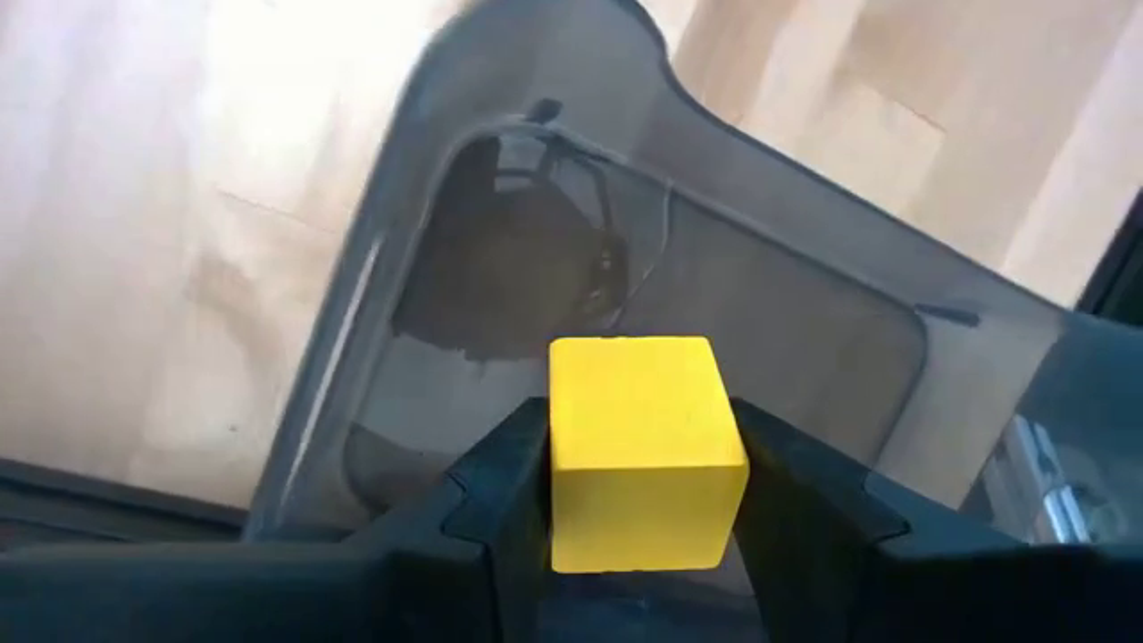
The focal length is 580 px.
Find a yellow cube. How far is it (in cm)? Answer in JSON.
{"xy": [649, 454], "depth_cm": 8.6}
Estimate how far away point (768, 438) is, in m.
0.08
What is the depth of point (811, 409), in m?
0.20
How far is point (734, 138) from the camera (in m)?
0.17
